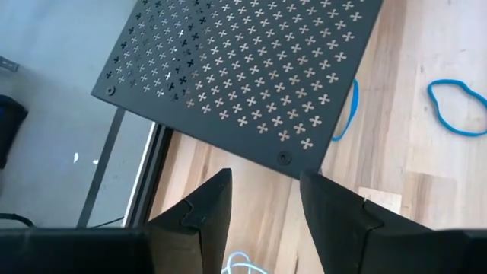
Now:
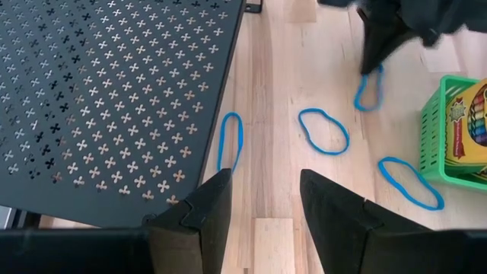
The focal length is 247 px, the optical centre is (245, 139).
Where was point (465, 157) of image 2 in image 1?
out of view
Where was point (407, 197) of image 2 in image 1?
out of view
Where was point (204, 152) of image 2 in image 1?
[342, 99]
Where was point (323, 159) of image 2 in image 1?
[453, 139]
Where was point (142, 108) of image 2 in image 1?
[284, 52]
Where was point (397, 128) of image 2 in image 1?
out of view
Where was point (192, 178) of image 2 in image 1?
[328, 122]
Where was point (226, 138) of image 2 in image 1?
hidden
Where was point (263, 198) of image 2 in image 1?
[371, 167]
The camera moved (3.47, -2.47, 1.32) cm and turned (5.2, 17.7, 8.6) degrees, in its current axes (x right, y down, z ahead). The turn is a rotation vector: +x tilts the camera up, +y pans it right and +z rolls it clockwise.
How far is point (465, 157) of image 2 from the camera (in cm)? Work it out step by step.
Same point in image 1: out of view, so can't triangulate
Depth by eye ≈ 22.1 cm
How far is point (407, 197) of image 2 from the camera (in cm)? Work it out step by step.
Same point in image 1: out of view, so can't triangulate
Depth by eye ≈ 27.2 cm
